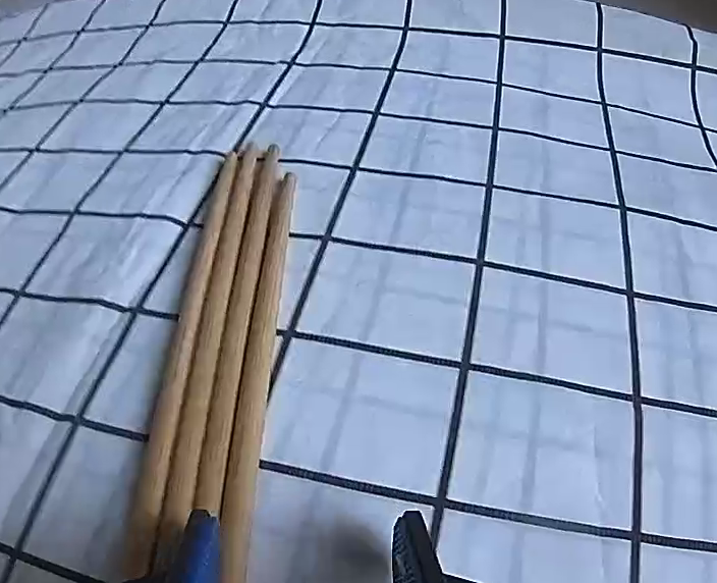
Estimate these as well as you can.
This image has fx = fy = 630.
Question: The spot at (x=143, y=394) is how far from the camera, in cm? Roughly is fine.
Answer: The camera is 15 cm from the spot at (x=143, y=394).

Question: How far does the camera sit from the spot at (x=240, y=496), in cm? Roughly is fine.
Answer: 13 cm.

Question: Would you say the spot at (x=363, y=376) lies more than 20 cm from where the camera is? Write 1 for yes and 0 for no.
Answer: 0

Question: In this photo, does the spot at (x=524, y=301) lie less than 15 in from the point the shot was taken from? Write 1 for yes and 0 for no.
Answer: 1

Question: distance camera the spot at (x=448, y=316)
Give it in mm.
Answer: Roughly 171 mm from the viewpoint.

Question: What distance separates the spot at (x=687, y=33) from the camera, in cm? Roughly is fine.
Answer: The spot at (x=687, y=33) sits about 26 cm away.

